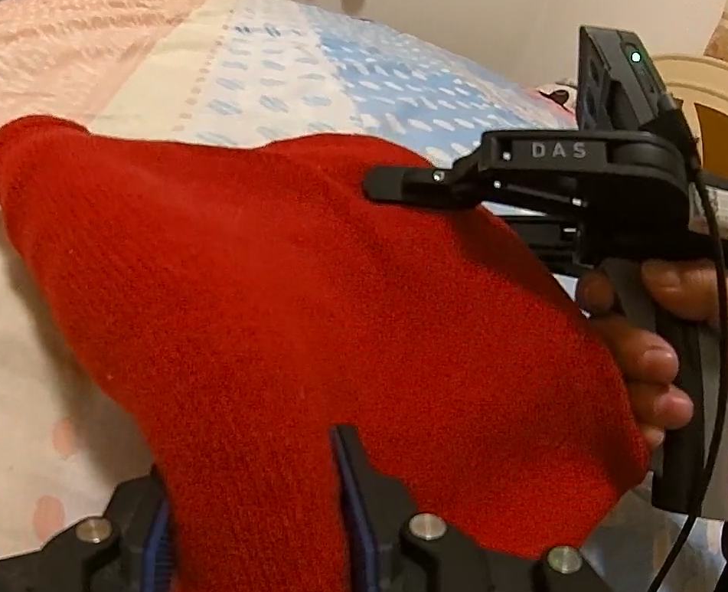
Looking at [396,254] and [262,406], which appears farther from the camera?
[396,254]

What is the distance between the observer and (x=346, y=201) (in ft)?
0.626

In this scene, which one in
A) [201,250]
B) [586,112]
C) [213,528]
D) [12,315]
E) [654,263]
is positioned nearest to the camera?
[213,528]

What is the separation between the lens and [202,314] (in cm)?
10.2

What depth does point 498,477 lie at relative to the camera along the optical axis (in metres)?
0.145

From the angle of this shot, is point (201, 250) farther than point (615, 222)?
No

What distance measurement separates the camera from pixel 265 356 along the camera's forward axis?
3.99 inches

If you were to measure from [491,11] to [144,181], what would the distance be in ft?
7.989

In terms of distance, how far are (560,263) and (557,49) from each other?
7.387 feet

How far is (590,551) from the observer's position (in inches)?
6.75

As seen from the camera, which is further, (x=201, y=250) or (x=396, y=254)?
(x=396, y=254)

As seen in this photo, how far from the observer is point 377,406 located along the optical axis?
14.0 centimetres

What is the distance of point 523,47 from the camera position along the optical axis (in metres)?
2.132

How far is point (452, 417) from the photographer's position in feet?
0.485

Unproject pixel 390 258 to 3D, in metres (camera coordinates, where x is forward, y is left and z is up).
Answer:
(0.178, -0.010, 0.014)

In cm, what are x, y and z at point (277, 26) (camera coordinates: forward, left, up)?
(70.2, 12.4, 46.6)

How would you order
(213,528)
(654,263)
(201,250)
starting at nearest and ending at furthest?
1. (213,528)
2. (201,250)
3. (654,263)

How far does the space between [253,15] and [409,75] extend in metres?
0.311

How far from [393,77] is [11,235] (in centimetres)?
61.7

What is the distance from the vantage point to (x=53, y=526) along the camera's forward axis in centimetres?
10.0

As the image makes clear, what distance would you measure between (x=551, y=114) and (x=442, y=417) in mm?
1177

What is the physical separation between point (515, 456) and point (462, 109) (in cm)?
61.4

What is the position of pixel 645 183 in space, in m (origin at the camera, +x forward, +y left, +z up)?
(0.137, -0.099, 0.039)
